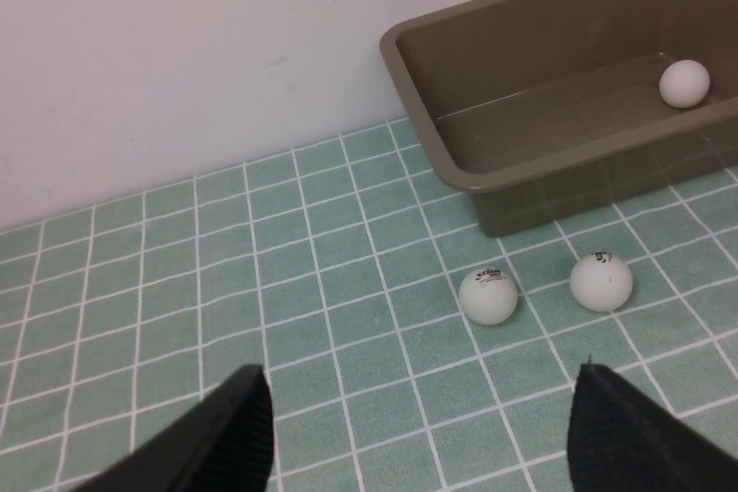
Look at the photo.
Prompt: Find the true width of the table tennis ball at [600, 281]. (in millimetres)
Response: 39mm

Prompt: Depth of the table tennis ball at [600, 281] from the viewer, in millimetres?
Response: 402mm

